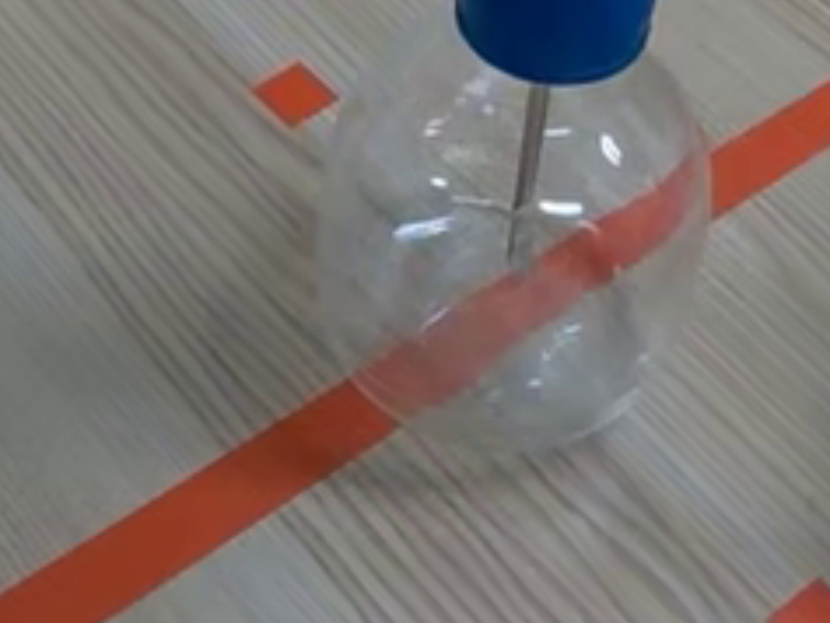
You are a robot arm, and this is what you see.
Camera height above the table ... 31 cm.
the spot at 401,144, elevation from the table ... 9 cm.
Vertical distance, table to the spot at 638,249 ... 7 cm.
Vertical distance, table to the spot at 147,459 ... 0 cm.
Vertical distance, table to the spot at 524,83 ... 11 cm.
